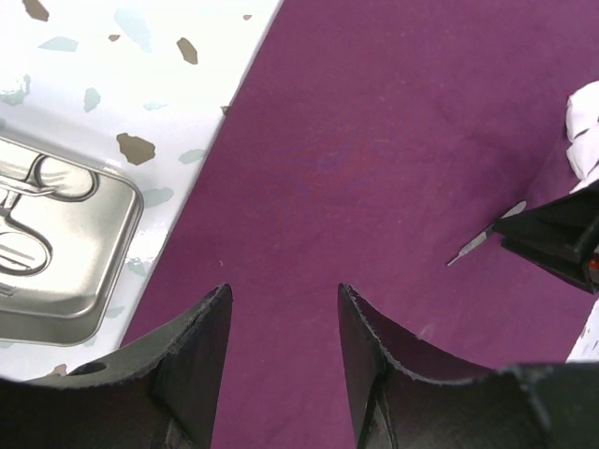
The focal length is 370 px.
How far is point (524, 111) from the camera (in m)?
0.337
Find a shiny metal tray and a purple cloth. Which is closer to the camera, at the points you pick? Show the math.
Shiny metal tray: at (69, 214), depth ≈ 18.4 cm
Purple cloth: at (389, 125), depth ≈ 26.5 cm
Comparison: 18.4 < 26.5
Answer: shiny metal tray
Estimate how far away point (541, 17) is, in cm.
31.3
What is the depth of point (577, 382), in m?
0.033
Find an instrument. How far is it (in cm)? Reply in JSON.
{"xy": [485, 236], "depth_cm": 35.9}
